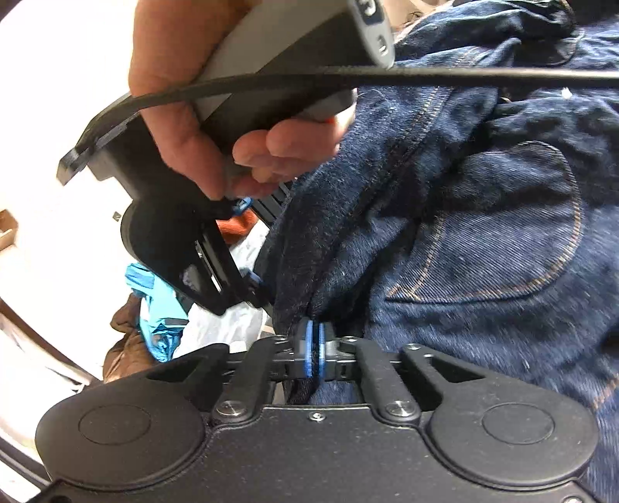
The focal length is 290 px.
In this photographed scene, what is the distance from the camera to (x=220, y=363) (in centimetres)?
8.8

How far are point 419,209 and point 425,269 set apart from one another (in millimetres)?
34

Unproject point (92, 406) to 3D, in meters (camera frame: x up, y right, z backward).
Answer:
(-0.038, -0.057, -0.049)

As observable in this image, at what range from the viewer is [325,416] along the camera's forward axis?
0.061 metres

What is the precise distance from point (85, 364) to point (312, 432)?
1.841m

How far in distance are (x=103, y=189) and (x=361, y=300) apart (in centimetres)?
184.5

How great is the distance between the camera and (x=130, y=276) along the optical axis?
70.4cm

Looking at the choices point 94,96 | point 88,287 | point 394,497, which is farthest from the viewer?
point 88,287

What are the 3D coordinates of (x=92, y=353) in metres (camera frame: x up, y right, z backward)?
(-0.618, -1.427, -1.340)

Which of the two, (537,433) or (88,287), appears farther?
(88,287)

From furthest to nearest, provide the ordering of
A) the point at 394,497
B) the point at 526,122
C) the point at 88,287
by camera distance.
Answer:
the point at 88,287
the point at 526,122
the point at 394,497

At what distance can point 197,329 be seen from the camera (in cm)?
47.1

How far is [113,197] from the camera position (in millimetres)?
1406

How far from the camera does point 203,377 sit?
7.5 centimetres

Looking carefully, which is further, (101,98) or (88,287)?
(88,287)

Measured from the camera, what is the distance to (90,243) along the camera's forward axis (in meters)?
1.441

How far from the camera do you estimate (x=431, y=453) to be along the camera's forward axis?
0.149ft

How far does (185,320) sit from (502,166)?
70.7 centimetres

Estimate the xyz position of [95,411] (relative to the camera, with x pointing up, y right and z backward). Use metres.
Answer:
(-0.038, -0.054, -0.047)

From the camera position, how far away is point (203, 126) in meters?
0.109

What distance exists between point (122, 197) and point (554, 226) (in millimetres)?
1866

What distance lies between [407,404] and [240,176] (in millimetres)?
122

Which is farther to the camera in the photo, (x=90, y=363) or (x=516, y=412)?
(x=90, y=363)
